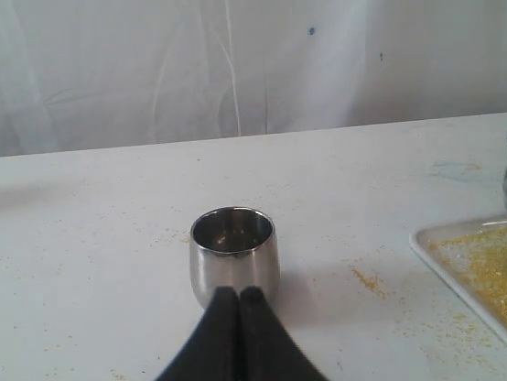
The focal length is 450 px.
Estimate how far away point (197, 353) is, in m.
0.083
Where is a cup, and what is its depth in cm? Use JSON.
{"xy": [240, 256], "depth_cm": 32.8}
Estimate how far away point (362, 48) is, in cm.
72.8
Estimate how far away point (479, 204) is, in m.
0.506
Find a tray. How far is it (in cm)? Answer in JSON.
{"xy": [474, 254], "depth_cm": 42.6}
